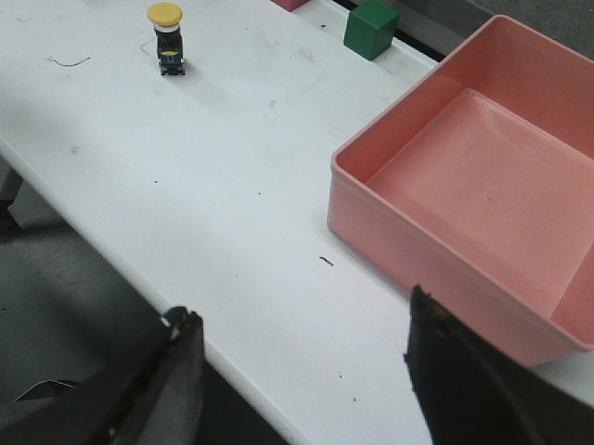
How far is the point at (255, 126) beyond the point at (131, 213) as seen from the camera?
Approximately 7.7 cm.
